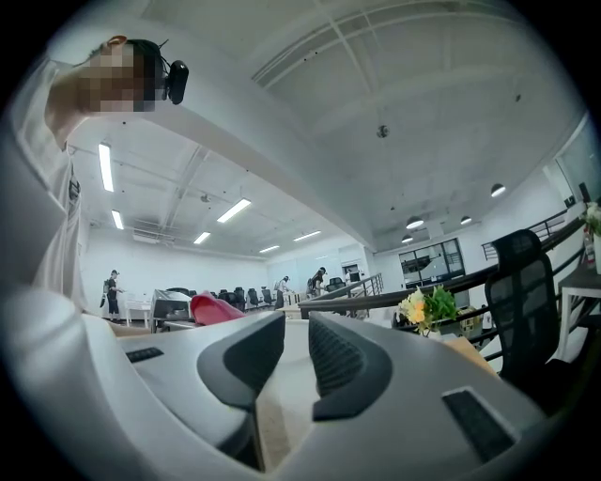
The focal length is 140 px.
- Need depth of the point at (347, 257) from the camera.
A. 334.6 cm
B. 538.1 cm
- B
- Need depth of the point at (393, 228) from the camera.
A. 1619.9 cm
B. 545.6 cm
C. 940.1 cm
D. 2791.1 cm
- B
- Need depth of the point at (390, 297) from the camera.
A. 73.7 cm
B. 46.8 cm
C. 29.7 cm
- A
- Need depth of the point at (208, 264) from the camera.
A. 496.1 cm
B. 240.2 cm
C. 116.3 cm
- A
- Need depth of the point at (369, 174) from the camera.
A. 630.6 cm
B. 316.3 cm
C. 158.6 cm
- B
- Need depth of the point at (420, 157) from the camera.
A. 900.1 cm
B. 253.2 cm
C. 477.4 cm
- B
